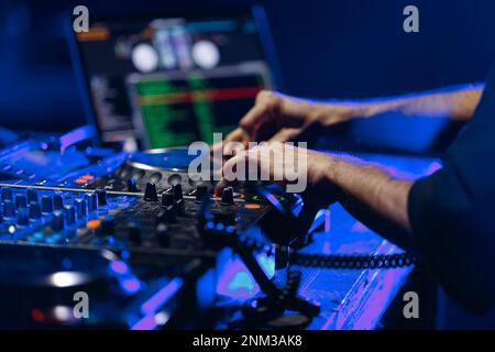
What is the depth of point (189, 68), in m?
2.083
